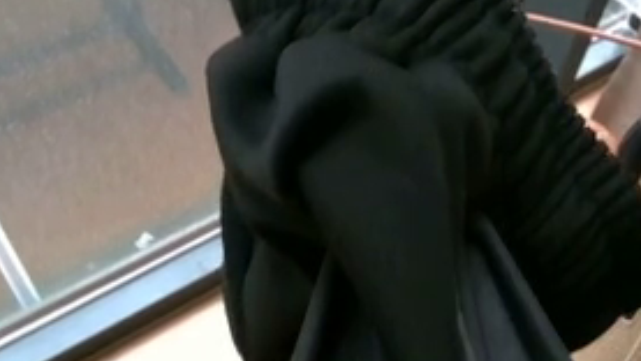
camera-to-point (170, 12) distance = 107 cm
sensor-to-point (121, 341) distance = 142 cm
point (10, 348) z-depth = 135 cm
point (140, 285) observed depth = 144 cm
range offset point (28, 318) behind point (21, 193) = 22 cm
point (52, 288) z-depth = 137 cm
